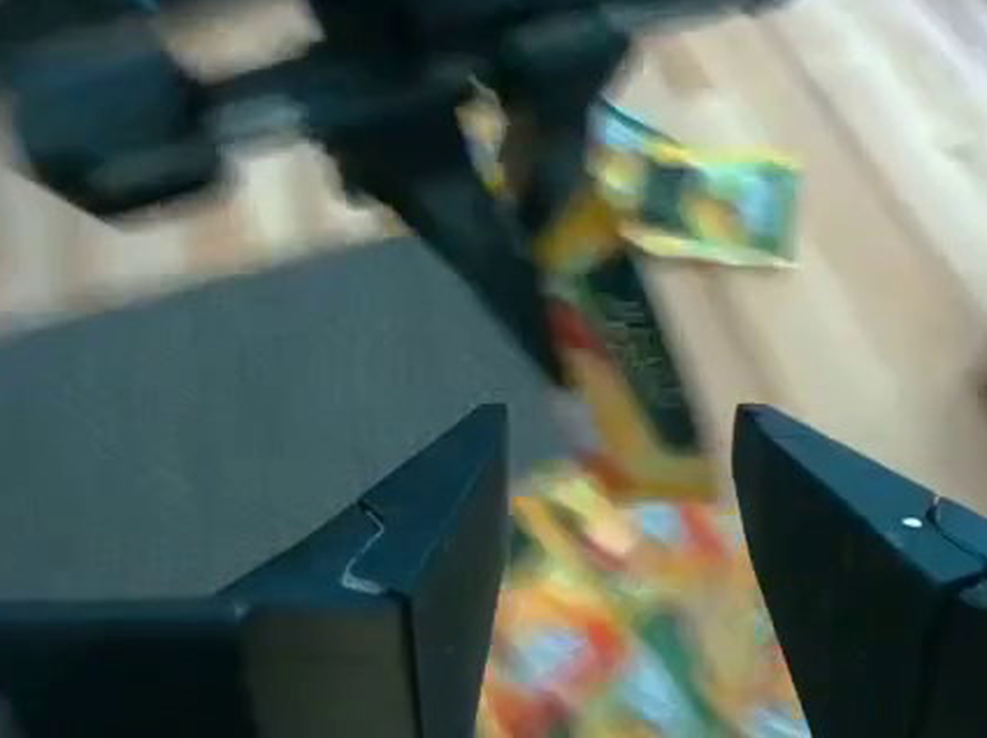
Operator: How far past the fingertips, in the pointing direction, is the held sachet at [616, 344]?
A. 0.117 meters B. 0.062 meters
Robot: B
